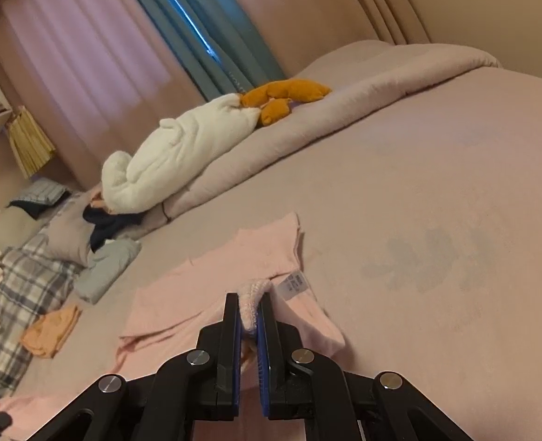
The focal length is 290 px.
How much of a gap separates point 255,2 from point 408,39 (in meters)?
0.823

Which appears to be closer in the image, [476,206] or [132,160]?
[476,206]

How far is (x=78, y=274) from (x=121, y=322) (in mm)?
633

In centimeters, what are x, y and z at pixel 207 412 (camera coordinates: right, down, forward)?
(-1.6, 5.1, 6.3)

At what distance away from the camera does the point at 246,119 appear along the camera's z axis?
0.841 m

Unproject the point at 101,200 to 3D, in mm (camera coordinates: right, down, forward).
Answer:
(-543, -70, 808)

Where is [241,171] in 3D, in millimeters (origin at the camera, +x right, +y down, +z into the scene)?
(-76, -129, 748)

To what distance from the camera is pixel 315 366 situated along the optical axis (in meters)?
0.075

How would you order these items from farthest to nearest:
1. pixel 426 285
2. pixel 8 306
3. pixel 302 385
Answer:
pixel 8 306 → pixel 426 285 → pixel 302 385

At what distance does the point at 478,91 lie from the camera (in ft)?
1.531

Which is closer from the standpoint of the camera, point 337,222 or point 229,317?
point 229,317

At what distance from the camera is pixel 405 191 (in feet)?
1.238

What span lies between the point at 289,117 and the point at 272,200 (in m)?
0.288

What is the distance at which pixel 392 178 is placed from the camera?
419 mm

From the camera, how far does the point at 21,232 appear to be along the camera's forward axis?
3.221 feet

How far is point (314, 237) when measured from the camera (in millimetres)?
412

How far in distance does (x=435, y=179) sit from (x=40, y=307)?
1.110m

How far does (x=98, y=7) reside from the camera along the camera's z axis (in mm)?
1049

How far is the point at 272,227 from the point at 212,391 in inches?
16.35

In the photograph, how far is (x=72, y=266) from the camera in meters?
0.941

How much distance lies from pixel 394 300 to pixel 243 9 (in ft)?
4.828

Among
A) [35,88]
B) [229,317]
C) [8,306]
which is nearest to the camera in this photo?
[229,317]
